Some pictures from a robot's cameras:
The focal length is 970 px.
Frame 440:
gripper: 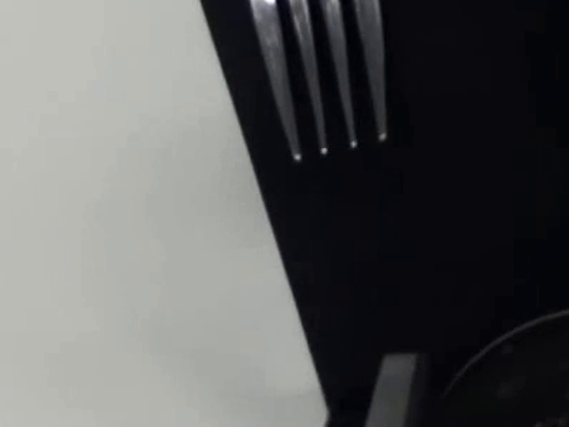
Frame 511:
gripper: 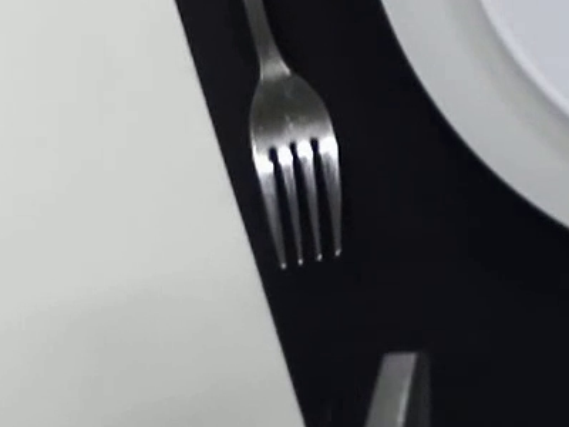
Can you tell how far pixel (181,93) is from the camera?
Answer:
0.320 m
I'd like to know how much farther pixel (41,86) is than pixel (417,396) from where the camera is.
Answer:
0.185 m
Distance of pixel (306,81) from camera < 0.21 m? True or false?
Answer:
False
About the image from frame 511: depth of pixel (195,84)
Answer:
0.319 m
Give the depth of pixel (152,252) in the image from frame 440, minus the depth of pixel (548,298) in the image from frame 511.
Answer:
-0.079 m
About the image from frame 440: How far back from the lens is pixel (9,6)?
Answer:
0.218 m
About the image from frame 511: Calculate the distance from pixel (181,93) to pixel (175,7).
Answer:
0.026 m
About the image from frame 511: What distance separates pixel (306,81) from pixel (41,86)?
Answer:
0.083 m
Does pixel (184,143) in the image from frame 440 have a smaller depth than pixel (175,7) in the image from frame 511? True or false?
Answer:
True
